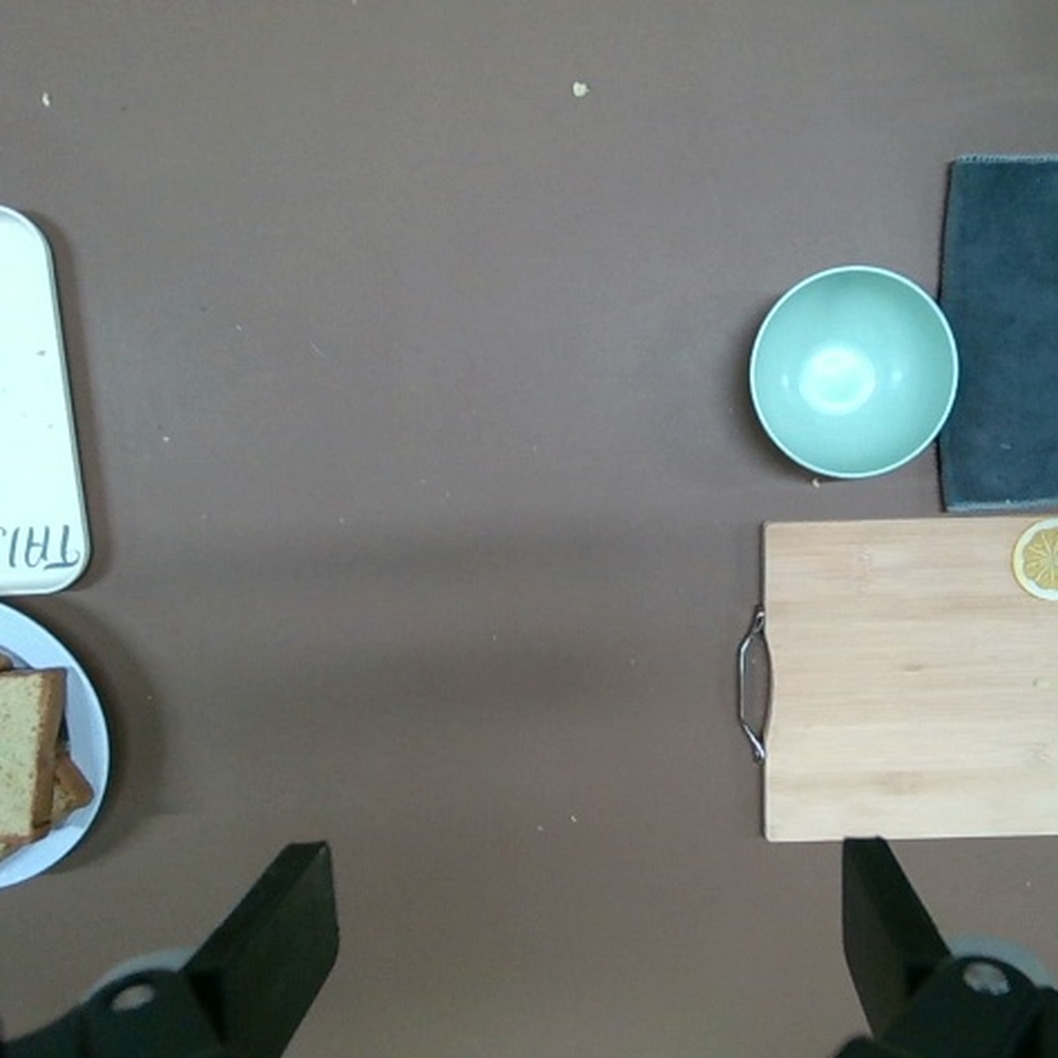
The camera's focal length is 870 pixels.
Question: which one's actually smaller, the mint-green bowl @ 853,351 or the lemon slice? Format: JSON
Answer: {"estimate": "lemon slice"}

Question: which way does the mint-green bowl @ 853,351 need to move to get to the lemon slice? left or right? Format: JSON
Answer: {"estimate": "right"}

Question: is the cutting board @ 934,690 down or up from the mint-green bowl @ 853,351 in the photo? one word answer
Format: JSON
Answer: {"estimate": "down"}

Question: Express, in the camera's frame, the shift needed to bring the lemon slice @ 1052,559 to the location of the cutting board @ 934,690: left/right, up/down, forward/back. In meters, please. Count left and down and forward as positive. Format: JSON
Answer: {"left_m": 0.079, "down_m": 0.095, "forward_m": 0.015}

